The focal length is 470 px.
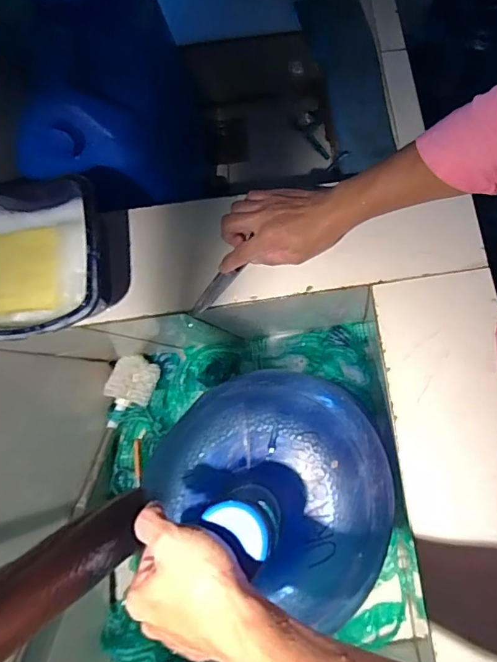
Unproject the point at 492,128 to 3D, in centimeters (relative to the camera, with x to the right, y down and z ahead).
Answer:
(21.3, -17.6, 34.6)

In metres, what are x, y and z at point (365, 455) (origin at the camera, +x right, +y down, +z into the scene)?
(0.128, 0.116, 0.505)

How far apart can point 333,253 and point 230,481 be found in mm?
254

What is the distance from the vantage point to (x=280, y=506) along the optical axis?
19.40 inches

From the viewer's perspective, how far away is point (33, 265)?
0.56 meters

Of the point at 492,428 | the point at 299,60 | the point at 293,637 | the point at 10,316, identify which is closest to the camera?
the point at 293,637

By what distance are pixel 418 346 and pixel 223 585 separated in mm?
287

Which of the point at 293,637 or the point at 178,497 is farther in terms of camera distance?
the point at 178,497

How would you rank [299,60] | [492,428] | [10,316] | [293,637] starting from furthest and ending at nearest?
[299,60] → [10,316] → [492,428] → [293,637]

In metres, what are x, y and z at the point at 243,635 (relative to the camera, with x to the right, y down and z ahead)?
(0.008, 0.174, 0.344)

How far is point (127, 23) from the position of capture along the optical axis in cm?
68.7

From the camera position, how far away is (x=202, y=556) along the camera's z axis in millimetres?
381

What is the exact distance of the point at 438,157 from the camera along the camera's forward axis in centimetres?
38.6

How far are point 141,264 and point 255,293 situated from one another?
5.59 inches

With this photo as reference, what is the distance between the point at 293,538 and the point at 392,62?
708 mm

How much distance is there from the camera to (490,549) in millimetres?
483

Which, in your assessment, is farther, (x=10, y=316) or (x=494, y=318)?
(x=10, y=316)

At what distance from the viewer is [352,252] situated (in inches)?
21.05

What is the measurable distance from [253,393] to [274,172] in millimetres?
591

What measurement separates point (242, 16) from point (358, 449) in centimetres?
90.6

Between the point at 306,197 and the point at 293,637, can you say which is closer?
the point at 293,637

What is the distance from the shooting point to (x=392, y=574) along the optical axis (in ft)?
2.71

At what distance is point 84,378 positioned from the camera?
0.91m
